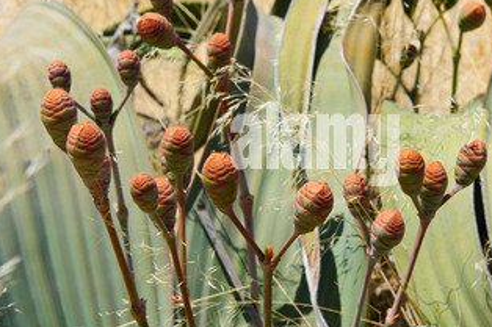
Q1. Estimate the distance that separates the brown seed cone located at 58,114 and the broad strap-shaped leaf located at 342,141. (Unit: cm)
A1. 23.4

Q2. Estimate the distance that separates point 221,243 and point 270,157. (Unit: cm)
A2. 6.5

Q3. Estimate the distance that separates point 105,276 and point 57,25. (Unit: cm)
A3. 17.7

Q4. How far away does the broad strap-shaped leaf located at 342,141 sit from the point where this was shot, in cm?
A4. 73.1

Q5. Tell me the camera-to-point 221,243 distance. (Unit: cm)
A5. 73.5

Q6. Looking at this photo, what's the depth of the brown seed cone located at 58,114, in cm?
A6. 54.1

